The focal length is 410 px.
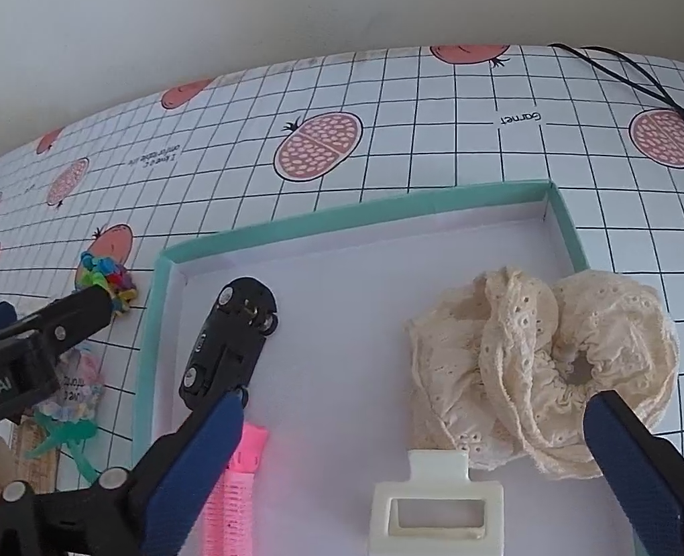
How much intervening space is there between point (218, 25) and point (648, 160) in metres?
0.44

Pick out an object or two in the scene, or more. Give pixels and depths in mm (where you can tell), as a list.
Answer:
- pink hair roller (232, 522): 161 mm
- cream lace scrunchie (544, 368)
- teal-rimmed white tray (349, 217): 218 mm
- black toy car (232, 345): 201 mm

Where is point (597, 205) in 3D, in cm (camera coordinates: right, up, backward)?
(14.8, 4.3, -20.5)

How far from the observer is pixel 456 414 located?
14.8 centimetres

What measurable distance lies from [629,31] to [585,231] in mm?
270

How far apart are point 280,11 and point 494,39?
0.734 ft

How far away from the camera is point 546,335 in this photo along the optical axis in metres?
0.14

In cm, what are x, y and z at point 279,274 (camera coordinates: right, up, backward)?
(-3.7, 0.2, -23.8)

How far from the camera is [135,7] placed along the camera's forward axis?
0.37 meters

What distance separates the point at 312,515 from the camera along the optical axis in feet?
0.56

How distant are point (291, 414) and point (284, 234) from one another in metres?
0.10

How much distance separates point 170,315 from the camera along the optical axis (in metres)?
0.24

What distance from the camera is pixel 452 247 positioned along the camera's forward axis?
0.21m

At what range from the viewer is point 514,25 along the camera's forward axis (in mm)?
321

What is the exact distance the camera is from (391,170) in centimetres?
25.8

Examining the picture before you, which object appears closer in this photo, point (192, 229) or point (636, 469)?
point (636, 469)

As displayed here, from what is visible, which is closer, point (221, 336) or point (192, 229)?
point (221, 336)

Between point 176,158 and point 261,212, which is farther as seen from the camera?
point 176,158
